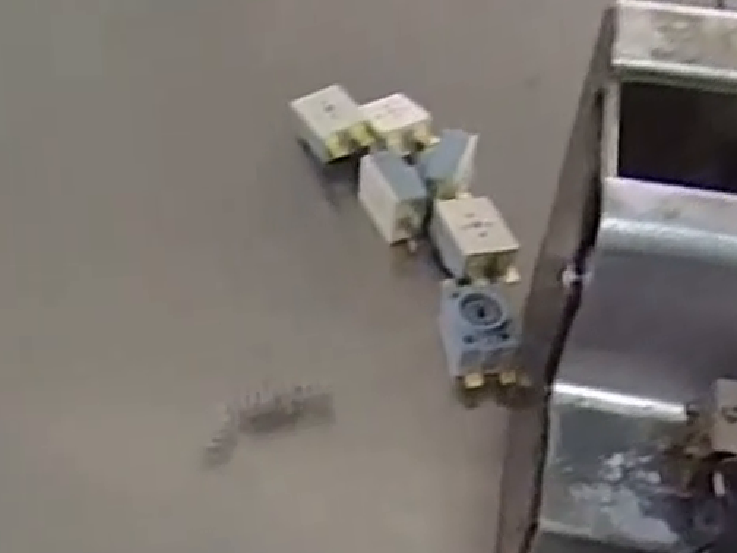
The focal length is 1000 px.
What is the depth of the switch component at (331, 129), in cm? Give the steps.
Edges: (316, 90), (346, 158)
Actual size ≈ 3.7 cm
Size in the image = √((346 - 316)² + (158 - 90)²) = 74 px
Distance from the camera = focal length × actual size / size in the image = 1000 × 3.7 / 74 = 50.0 cm
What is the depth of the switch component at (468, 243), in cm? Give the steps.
Edges: (430, 237), (516, 237)
Actual size ≈ 3.9 cm
Size in the image = 516 - 430 = 86 px
Distance from the camera = focal length × actual size / size in the image = 1000 × 3.9 / 86 = 45.3 cm
